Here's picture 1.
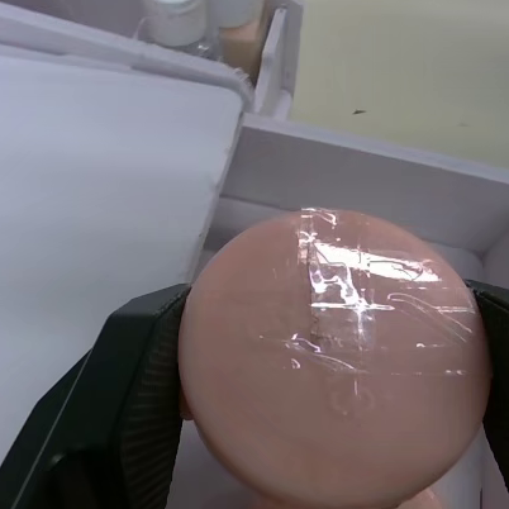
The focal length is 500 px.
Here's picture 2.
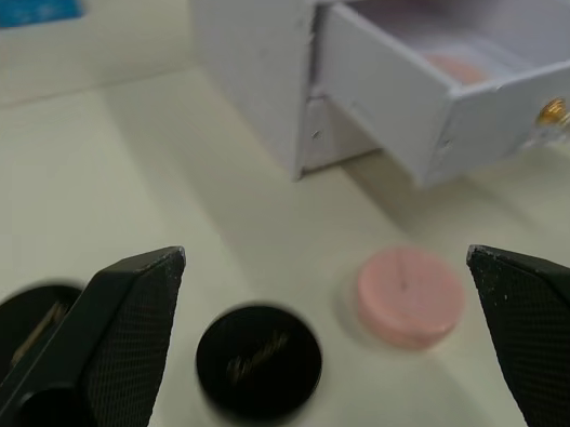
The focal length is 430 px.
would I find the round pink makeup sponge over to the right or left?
Right.
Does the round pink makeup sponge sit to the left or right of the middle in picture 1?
Right.
